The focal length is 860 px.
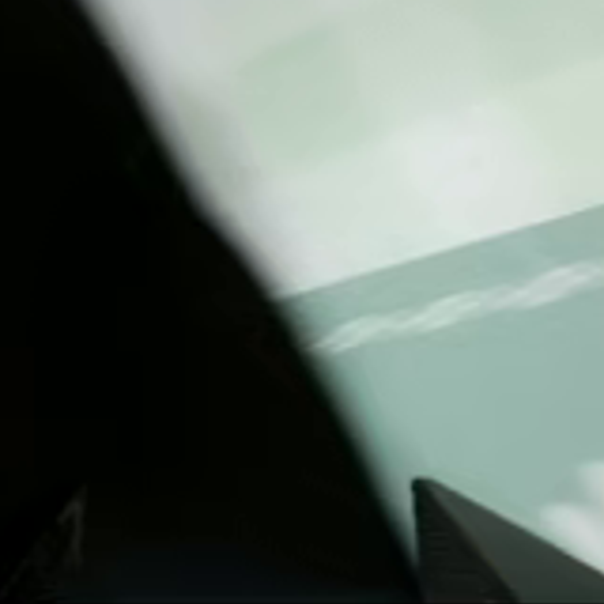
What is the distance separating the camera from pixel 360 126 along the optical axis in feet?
0.948

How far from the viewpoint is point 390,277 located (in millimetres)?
294

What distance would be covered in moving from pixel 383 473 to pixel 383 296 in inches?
2.44

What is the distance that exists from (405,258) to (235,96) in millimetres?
83

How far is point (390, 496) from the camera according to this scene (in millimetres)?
300

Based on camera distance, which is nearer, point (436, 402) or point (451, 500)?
point (451, 500)

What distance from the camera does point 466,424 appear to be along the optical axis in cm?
29.0

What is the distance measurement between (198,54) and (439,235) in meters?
0.107

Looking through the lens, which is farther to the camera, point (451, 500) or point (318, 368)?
point (318, 368)

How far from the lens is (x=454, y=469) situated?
29.6 centimetres

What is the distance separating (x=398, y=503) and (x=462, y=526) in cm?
13.7

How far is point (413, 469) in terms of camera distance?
11.90 inches

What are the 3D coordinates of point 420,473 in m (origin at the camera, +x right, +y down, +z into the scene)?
(0.041, 0.060, 0.302)

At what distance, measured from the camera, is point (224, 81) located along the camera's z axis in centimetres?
30.6

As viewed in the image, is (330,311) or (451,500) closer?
(451,500)

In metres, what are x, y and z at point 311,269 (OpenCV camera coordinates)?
(0.003, -0.011, 0.309)

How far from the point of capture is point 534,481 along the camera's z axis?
0.283 meters

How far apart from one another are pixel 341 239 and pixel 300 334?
0.118ft

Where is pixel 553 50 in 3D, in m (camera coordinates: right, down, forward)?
(0.072, -0.072, 0.258)

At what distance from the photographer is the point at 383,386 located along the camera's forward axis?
0.301m

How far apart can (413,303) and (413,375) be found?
0.081 feet
